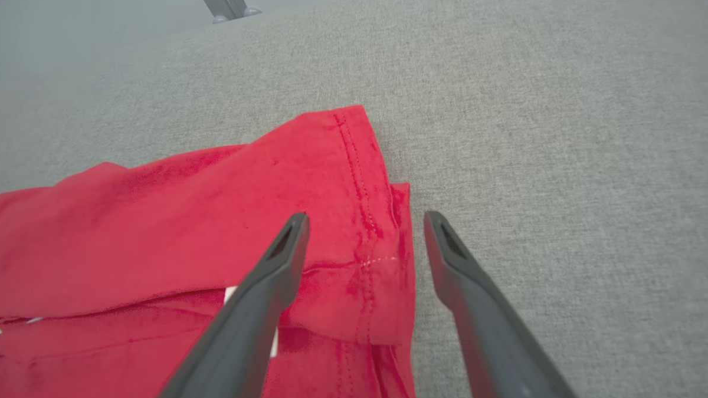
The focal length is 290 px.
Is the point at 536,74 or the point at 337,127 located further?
the point at 536,74

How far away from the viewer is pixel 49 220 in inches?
6.81

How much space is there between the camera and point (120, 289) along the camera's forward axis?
147mm

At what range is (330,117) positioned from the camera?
16.6cm

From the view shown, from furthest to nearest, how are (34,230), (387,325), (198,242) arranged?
(34,230)
(198,242)
(387,325)

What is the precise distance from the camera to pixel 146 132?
0.727ft

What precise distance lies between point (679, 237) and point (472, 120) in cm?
11.1

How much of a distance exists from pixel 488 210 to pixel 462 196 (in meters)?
0.01

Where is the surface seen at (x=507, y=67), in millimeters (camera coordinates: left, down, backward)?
(-101, -87, -189)

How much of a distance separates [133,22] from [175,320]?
732 mm

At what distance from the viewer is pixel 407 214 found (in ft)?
0.47

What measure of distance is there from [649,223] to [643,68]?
0.365ft

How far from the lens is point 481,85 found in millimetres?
185

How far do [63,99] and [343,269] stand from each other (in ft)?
1.17

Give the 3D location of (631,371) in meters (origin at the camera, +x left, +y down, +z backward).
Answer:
(-0.108, 0.068, -0.108)

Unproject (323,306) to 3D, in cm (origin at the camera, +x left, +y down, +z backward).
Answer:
(1.3, 4.5, -12.2)

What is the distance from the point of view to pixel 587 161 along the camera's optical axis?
149 millimetres

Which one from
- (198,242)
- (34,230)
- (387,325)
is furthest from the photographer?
(34,230)

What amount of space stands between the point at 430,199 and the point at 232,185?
0.11 metres

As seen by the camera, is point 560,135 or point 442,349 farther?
point 560,135

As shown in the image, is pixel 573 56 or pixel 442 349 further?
pixel 573 56

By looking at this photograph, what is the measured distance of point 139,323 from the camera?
0.479 feet

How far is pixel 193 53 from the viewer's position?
0.903 ft
